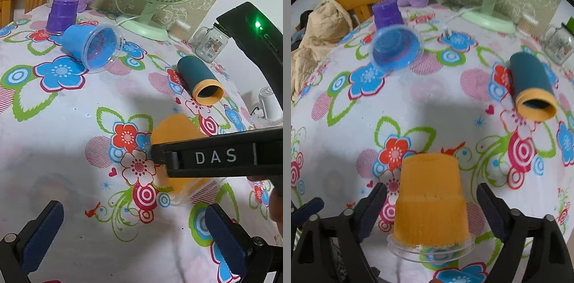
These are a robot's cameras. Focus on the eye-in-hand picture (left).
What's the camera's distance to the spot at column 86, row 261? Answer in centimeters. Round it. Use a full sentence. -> The scene depth at the spot at column 86, row 261 is 11 cm.
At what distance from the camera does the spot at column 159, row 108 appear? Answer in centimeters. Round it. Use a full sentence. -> The depth of the spot at column 159, row 108 is 25 cm.
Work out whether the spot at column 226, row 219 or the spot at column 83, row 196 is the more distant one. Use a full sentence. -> Checking the spot at column 226, row 219 against the spot at column 83, row 196, the farther from the camera turns out to be the spot at column 83, row 196.
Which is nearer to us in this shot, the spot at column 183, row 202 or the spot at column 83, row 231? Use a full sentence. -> In the comparison between the spot at column 183, row 202 and the spot at column 83, row 231, the closer to the camera is the spot at column 83, row 231.
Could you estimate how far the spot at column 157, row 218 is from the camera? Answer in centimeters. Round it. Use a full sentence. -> Along the camera's viewing axis, the spot at column 157, row 218 is 16 cm out.
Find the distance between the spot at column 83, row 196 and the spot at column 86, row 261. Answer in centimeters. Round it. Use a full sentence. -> The Euclidean distance from the spot at column 83, row 196 to the spot at column 86, row 261 measures 6 cm.
